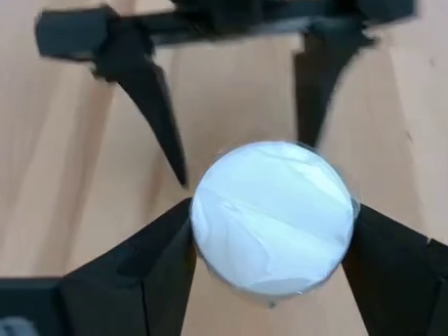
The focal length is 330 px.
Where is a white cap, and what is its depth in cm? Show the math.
Location: (273, 213)
Opposite edges: (201, 182), (344, 254)
Size in the image = sqrt((344 - 201)^2 + (254 - 182)^2) = 160 px
Real size: about 4.1 cm
Depth = focal length * real size / size in the image = 330 * 4.1 / 160 = 8.5 cm
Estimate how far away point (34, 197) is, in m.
0.224
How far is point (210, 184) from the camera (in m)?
0.090
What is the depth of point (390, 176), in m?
0.246
